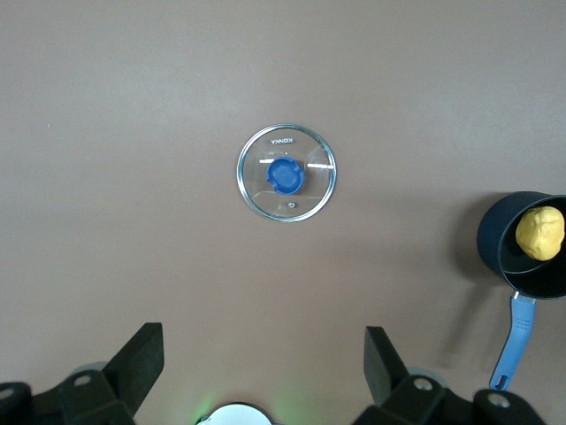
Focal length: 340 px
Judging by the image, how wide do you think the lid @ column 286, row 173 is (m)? 0.173m
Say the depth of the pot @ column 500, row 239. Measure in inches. 20.9in
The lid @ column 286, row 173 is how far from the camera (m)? 0.553m
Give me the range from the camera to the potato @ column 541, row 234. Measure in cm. 55.1cm
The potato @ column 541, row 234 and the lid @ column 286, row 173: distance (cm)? 42.5cm
